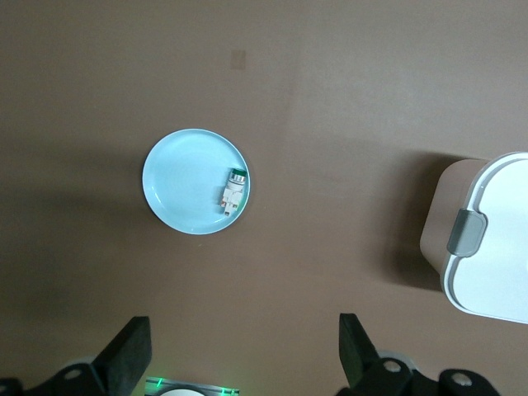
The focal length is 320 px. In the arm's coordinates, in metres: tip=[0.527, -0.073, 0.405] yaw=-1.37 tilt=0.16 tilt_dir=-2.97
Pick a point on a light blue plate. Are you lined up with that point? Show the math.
Light blue plate: at (187, 167)
Where the gripper would land: (261, 178)
Error right in the image ≈ -0.128 m
Error up in the image ≈ 0.023 m
Image right, in the arm's axes = (cos(yaw), sin(yaw)) = (cos(-1.37), sin(-1.37)) = (0.199, -0.980)
Image up, in the arm's axes = (-sin(yaw), cos(yaw)) = (0.980, 0.199)
Move = error right * image right + error up * image up = -0.128 * (0.199, -0.980) + 0.023 * (0.980, 0.199) = (-0.003, 0.130) m
New position = tip + move = (0.527, -0.073) + (-0.003, 0.130) = (0.524, 0.057) m
Length of the move = sqrt((-0.003)^2 + 0.130^2) = 0.130 m
Lined up (within 0.02 m)? 0.130 >= 0.02, so no
